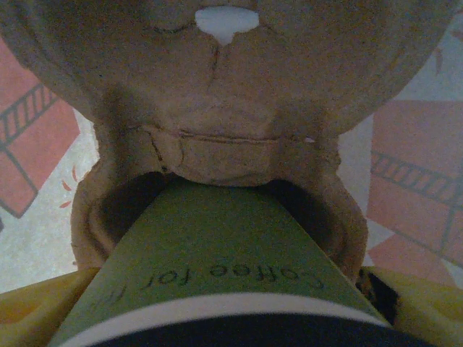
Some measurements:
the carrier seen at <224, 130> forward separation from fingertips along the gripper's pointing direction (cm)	2
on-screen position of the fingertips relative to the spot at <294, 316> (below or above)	above
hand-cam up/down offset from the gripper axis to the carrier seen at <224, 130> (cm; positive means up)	5
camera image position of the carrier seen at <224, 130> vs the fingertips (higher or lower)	higher
